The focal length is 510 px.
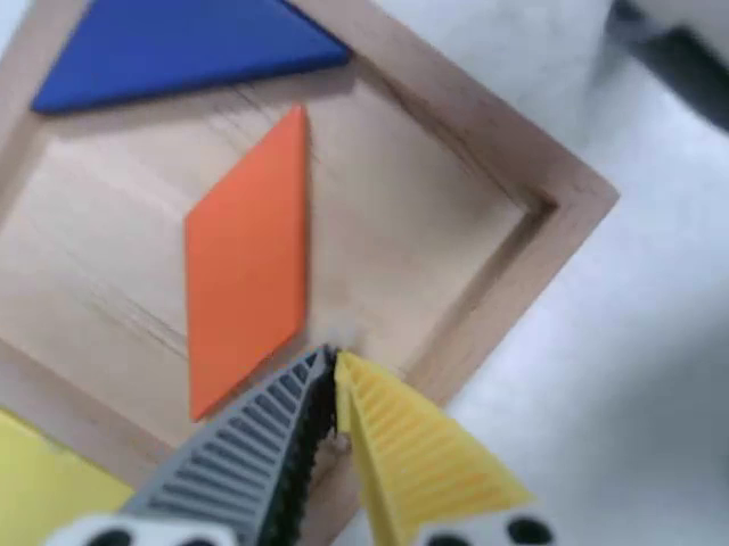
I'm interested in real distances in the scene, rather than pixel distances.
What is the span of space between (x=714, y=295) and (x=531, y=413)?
0.052 meters

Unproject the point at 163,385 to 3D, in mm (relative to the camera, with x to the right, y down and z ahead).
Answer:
(-50, 28, 129)

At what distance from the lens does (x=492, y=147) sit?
0.110m

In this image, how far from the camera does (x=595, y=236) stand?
0.122m

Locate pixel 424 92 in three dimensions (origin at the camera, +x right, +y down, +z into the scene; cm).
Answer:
(1.3, -3.8, 10.9)

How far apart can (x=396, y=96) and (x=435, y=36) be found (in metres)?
0.016

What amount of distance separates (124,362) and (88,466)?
0.027 m

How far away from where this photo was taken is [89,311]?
4.98 inches

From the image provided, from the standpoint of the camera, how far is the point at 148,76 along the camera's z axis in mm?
109

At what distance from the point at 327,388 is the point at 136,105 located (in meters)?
0.077

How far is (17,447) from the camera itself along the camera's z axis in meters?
0.125

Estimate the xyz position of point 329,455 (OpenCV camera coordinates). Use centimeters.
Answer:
(-0.9, 4.6, 13.1)

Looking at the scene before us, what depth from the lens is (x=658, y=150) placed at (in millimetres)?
118

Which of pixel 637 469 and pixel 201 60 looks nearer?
pixel 201 60

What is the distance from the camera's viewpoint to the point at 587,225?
11.4cm

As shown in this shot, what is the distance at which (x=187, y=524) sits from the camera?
7.3 cm

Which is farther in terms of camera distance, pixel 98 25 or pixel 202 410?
pixel 202 410

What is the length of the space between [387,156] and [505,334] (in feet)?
0.163

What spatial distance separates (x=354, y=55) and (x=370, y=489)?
0.088 meters

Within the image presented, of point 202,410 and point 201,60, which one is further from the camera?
point 202,410

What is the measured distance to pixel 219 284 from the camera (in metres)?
0.122
